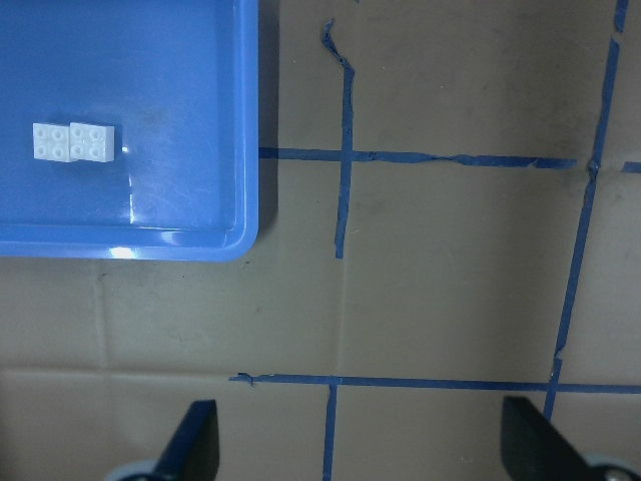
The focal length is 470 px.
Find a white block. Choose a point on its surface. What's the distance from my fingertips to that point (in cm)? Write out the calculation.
Where the fingertips would meet: pixel (356, 408), depth ~ 16.0 cm
White block: pixel (92, 140), depth ~ 41.7 cm
Ahead = object depth - fingertip depth = 41.7 - 16.0 = 25.7 cm
Right of the fingertips ~ -21.8 cm
Down from the fingertips ~ -14.7 cm
Straight-line distance = sqrt(ahead**2 + right**2 + down**2) = sqrt(25.7**2 + (-21.8)**2 + (-14.7)**2) = 36.8 cm
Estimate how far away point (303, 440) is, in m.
0.520
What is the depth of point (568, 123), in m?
0.434
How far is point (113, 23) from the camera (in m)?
0.410
